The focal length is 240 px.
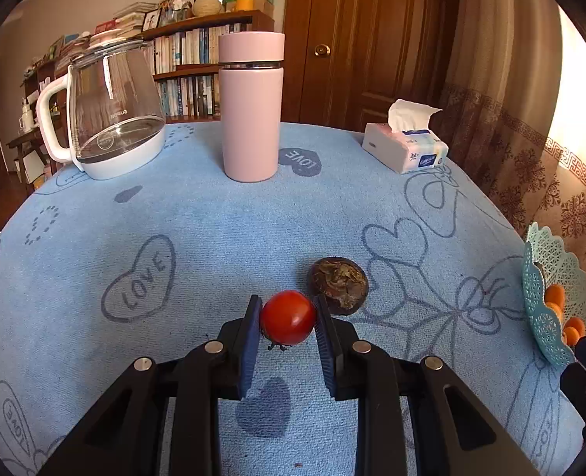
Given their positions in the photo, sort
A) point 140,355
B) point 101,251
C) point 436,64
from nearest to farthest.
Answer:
point 140,355
point 101,251
point 436,64

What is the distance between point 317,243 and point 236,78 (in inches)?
6.50

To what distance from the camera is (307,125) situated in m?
0.391

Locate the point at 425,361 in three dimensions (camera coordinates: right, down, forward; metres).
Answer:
(0.046, 0.042, 0.065)

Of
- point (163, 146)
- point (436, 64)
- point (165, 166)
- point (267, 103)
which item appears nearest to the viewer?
point (267, 103)

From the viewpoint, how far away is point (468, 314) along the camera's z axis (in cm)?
15.4

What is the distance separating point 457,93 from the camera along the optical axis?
639 millimetres

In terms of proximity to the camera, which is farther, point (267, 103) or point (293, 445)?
point (267, 103)

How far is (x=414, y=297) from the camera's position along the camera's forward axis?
164 millimetres

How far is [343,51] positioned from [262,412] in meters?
1.256

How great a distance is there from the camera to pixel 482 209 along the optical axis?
0.902ft

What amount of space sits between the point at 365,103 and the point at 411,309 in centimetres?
114.4

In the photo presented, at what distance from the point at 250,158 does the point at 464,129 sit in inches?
33.76

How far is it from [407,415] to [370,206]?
197 mm

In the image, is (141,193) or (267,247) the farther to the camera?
(141,193)

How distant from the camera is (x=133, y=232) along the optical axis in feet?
0.588

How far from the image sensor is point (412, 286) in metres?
0.172

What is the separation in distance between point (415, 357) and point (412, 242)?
0.112m

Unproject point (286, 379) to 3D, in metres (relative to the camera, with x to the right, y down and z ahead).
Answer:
(-0.003, 0.080, 0.119)

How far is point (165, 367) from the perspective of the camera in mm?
69

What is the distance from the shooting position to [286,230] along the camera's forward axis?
0.202 meters

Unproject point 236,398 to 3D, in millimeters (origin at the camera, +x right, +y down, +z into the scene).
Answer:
(-18, 52, 63)

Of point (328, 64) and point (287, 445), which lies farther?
point (328, 64)
